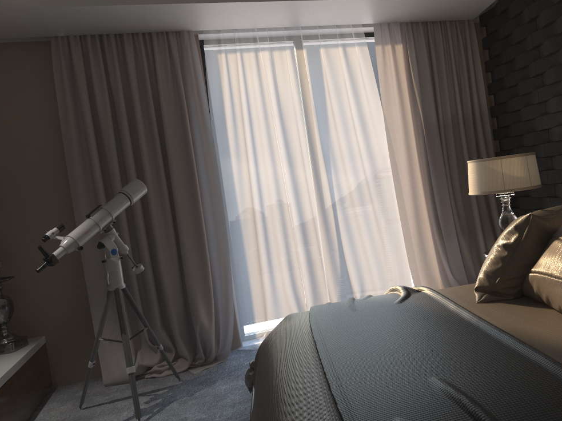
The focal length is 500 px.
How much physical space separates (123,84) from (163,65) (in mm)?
321

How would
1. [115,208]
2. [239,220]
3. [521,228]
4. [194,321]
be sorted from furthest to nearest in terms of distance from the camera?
[239,220], [194,321], [115,208], [521,228]

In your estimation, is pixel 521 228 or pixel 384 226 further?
pixel 384 226

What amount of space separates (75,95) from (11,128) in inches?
19.5

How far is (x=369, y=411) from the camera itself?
1.27 meters

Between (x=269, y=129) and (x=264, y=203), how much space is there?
1.91 ft

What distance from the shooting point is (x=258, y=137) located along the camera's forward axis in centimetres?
402

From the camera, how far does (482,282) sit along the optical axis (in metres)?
2.12

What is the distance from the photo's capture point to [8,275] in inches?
150

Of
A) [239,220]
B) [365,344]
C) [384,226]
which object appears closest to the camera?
[365,344]

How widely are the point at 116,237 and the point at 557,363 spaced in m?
2.63

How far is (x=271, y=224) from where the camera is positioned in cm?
405

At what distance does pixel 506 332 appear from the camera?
1578 mm

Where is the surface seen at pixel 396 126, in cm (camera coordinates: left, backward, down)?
(-99, -422, -72)

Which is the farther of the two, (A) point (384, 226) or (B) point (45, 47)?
(A) point (384, 226)

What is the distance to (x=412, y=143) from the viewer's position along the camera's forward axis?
4210 millimetres

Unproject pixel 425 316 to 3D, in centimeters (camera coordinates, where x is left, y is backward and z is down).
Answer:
(-57, -194, 42)

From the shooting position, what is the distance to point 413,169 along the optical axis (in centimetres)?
422

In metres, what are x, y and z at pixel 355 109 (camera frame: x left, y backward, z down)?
(-0.64, -4.23, -0.86)

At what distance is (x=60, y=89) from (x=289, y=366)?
9.48 ft

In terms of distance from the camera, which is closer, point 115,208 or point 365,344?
point 365,344

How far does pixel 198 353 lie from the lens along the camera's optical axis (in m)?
3.89

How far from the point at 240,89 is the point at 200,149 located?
23.5 inches
